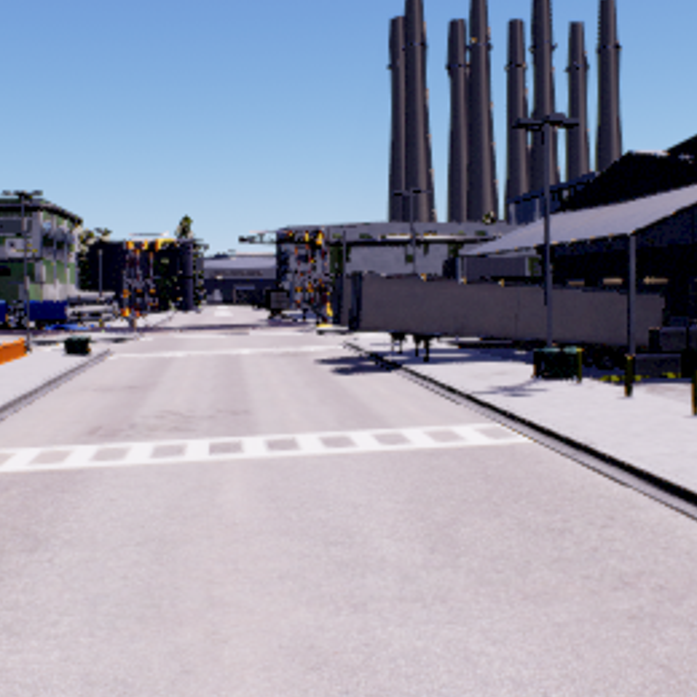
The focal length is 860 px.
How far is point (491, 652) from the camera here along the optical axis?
9291 millimetres

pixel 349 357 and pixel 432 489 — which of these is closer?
pixel 432 489

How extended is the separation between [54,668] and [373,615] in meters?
3.64

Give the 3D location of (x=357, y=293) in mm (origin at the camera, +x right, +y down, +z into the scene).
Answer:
(444, -2604, 40540)

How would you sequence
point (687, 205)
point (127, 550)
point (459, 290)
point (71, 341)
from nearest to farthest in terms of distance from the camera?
point (127, 550)
point (687, 205)
point (459, 290)
point (71, 341)

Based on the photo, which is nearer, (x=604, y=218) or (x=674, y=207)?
(x=674, y=207)

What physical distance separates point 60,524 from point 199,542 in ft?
9.71

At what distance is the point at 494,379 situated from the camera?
32554mm

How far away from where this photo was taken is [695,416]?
890 inches

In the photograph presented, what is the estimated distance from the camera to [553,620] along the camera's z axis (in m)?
10.1

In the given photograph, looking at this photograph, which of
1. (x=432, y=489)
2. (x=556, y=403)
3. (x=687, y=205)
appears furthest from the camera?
(x=687, y=205)

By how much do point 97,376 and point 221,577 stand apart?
99.8 feet

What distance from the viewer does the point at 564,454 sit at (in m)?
19.4

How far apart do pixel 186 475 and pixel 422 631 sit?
9608 mm

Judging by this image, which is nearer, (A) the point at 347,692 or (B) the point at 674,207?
(A) the point at 347,692

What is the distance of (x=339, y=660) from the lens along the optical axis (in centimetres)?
920

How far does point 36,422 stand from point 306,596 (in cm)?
1816

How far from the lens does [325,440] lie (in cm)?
2213

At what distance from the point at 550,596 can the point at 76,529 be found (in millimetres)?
8030

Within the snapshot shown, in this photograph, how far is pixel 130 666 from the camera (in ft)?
30.2

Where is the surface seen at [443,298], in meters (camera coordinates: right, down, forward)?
(4.54, -2.37, 40.88)

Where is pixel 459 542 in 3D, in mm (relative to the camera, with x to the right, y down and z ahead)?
(1702, 2971, 13198)

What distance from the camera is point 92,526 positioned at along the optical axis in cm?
1470
